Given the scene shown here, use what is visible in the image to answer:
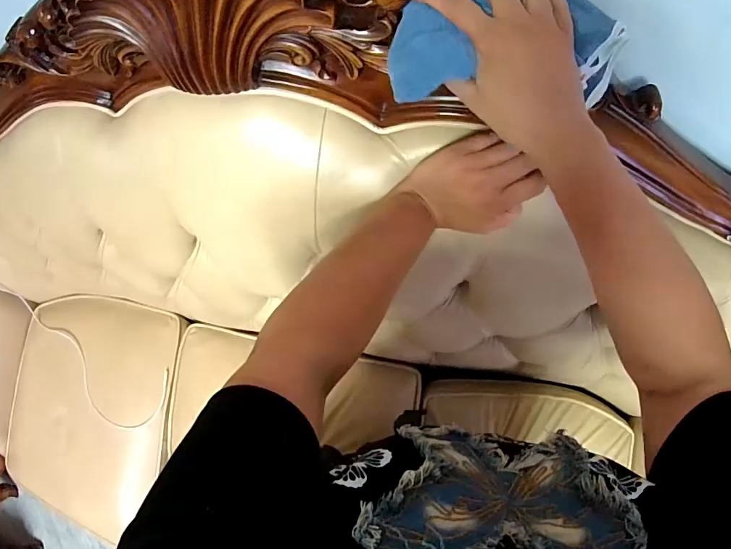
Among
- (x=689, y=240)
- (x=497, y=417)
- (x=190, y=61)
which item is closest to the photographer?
(x=190, y=61)

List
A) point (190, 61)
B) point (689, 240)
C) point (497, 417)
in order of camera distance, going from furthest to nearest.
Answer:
point (497, 417), point (689, 240), point (190, 61)

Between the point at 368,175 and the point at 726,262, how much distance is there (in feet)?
1.781

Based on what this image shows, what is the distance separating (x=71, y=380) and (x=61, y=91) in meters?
0.746

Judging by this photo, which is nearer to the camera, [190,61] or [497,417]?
[190,61]

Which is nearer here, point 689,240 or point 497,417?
point 689,240

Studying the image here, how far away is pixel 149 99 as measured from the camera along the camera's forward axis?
0.466 m

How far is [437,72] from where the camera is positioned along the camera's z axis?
301 mm

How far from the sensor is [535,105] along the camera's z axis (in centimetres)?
27.7

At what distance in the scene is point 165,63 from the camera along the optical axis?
386 mm

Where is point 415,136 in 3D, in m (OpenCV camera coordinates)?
(0.053, -0.149, 0.463)

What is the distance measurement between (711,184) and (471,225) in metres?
0.350

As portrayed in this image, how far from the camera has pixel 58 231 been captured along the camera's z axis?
67.9cm

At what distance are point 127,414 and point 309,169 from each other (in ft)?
2.733

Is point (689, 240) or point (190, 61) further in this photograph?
point (689, 240)

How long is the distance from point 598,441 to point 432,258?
2.198ft

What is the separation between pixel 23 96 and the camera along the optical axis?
520mm

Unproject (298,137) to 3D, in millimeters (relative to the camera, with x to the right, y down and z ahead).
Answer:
(-73, -145, 460)

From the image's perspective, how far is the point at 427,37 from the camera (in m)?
0.295

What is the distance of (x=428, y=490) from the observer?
23.9 cm

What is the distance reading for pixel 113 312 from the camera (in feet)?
3.268

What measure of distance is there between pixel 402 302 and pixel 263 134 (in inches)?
11.14

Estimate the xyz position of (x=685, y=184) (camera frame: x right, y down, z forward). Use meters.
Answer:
(0.402, -0.108, 0.448)
